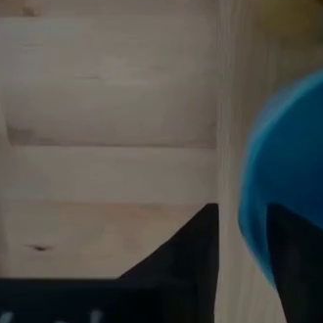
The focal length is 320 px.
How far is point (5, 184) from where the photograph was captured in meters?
0.280

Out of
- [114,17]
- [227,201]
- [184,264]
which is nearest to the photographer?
[184,264]

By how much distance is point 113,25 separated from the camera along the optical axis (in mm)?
227

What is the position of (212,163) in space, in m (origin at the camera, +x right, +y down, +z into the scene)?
(0.040, 0.002, 0.239)

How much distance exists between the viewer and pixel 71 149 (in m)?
0.259

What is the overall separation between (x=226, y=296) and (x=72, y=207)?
0.141m

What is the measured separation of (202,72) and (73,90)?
0.095 meters

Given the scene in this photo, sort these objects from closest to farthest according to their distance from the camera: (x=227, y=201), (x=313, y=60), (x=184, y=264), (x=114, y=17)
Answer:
(x=184, y=264), (x=313, y=60), (x=227, y=201), (x=114, y=17)

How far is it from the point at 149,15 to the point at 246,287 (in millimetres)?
200

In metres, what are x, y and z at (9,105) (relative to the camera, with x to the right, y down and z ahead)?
(-0.111, -0.042, 0.260)

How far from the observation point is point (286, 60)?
0.562 feet

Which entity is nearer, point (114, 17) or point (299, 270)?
point (299, 270)

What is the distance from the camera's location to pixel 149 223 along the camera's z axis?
26.4 centimetres

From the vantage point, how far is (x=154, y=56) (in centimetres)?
22.6

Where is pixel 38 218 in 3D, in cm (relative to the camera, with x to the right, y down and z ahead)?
(-10.0, 4.8, 28.3)

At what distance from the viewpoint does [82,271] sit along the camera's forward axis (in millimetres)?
291

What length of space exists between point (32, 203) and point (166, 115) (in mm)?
135

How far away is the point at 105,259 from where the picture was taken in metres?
0.283

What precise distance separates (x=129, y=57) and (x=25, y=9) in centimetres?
7.8

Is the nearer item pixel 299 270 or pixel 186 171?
pixel 299 270

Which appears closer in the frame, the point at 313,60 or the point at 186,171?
the point at 313,60

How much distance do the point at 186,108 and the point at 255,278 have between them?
0.428 feet

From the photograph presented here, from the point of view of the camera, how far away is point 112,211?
26.8 centimetres
